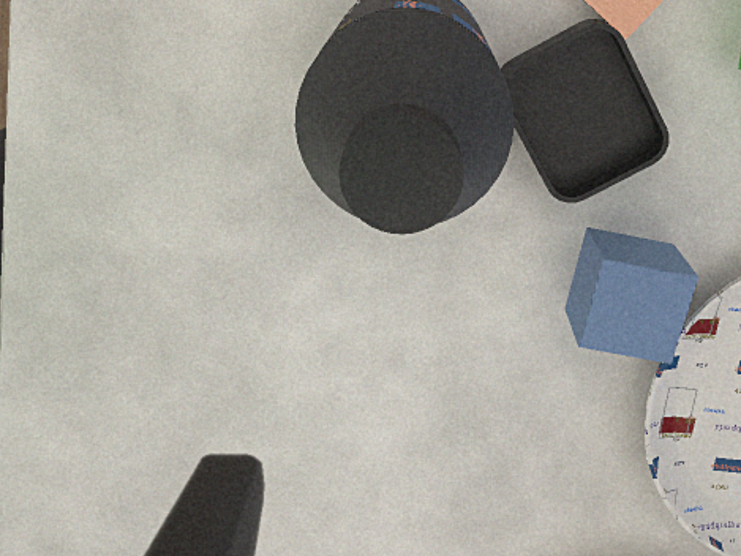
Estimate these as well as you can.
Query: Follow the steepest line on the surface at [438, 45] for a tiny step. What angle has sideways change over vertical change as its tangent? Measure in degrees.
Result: 28 degrees
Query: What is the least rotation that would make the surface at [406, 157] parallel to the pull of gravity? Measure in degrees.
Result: 90 degrees
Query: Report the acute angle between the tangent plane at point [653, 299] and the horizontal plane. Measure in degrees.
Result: 0 degrees
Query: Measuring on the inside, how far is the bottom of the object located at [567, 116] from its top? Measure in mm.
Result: 13 millimeters
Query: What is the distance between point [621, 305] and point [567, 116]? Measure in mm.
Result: 84 millimeters
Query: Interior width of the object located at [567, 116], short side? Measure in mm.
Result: 51 millimeters
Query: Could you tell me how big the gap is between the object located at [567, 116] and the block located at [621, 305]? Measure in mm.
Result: 18 millimeters
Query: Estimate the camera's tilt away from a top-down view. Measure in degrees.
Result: 22 degrees
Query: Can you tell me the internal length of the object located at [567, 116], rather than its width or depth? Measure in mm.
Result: 61 millimeters
